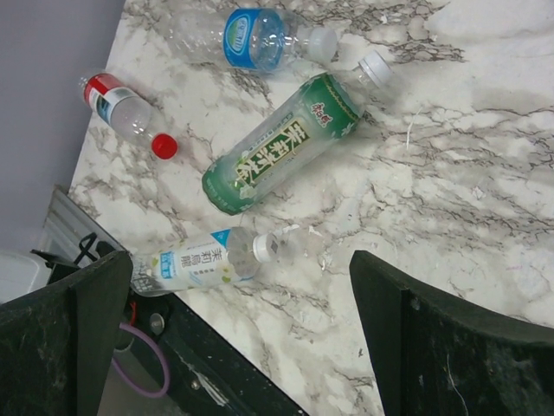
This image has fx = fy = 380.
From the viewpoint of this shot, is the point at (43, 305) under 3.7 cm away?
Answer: no
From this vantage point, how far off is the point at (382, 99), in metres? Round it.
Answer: 0.37 m
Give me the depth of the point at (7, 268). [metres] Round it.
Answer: 0.40 m
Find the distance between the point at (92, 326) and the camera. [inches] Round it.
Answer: 4 in
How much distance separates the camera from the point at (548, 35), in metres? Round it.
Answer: 0.31 m
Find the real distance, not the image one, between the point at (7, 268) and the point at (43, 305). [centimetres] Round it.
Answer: 40 cm
